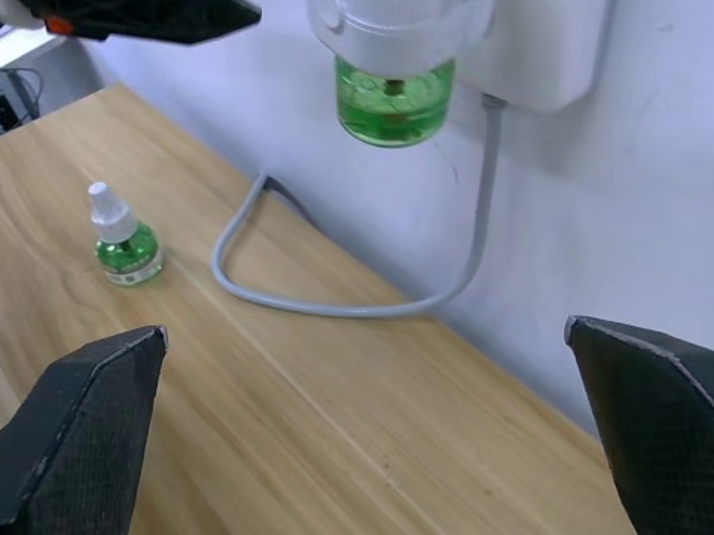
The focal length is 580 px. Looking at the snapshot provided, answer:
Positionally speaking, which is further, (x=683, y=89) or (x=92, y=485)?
(x=683, y=89)

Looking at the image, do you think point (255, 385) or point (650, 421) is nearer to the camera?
point (650, 421)

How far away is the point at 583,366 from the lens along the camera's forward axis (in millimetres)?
102

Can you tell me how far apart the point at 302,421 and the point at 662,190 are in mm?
225

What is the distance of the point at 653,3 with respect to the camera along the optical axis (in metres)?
0.22

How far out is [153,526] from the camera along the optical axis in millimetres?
311

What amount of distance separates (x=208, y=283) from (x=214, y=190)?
0.362 feet

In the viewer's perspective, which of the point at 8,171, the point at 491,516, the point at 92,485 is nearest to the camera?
the point at 92,485

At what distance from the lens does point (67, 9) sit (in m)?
0.24

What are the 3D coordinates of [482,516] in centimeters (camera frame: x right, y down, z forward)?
(6.5, 13.0, 30.3)

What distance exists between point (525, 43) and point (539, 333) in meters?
0.21

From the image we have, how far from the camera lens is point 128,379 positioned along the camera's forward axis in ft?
0.27

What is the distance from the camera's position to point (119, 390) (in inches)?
3.09

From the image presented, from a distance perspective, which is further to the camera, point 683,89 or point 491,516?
point 491,516

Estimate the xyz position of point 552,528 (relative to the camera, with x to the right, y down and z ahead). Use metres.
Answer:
(0.099, 0.133, 0.297)

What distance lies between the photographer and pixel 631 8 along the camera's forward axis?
22.7cm

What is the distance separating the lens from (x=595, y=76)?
0.25 metres

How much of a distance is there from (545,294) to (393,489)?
151 millimetres

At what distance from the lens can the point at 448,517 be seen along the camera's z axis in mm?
304

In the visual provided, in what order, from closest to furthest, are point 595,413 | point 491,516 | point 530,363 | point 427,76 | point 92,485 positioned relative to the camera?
point 92,485 → point 595,413 → point 427,76 → point 491,516 → point 530,363

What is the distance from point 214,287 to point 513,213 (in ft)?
0.71

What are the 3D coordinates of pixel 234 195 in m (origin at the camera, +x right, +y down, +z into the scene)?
(-0.106, -0.061, 0.495)

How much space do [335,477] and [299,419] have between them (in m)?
0.04
